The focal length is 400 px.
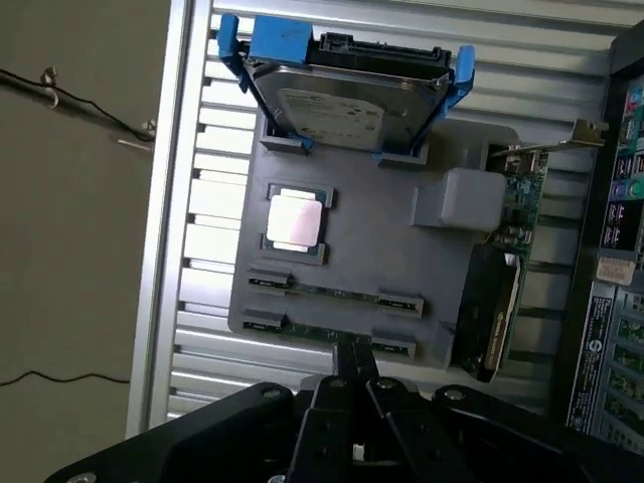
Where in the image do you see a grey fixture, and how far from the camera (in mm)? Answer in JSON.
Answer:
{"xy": [381, 252], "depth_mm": 335}

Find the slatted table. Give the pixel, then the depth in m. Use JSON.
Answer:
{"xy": [202, 292], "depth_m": 0.357}

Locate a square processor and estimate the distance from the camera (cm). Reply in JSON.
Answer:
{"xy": [294, 218], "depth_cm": 32.4}

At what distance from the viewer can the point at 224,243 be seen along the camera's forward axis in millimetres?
353

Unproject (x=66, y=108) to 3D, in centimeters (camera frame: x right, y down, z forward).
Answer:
(-36.2, -19.7, 55.8)

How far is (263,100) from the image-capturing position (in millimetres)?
237

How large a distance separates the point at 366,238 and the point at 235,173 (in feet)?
0.421

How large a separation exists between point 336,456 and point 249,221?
0.927ft

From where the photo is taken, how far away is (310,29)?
0.178m

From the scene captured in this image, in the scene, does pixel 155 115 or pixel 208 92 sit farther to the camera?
pixel 155 115

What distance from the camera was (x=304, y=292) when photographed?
0.320 metres

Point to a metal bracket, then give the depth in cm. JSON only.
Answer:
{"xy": [586, 134], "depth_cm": 20.6}

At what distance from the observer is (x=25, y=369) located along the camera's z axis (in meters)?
1.337

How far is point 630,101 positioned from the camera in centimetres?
30.1

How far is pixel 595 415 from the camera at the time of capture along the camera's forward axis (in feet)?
1.046

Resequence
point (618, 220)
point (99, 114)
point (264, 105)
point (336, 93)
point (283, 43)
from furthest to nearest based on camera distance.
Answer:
point (99, 114), point (618, 220), point (264, 105), point (336, 93), point (283, 43)

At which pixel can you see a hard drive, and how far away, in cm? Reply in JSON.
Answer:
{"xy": [343, 111], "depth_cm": 23.2}

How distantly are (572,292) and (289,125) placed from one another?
0.263m

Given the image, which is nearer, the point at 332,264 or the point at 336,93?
the point at 336,93

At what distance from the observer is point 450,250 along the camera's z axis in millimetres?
330

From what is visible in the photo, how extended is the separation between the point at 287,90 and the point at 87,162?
1.297 m

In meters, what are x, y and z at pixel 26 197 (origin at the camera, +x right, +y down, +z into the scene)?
(-0.972, -0.160, 1.293)

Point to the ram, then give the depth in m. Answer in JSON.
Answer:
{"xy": [333, 292], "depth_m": 0.332}
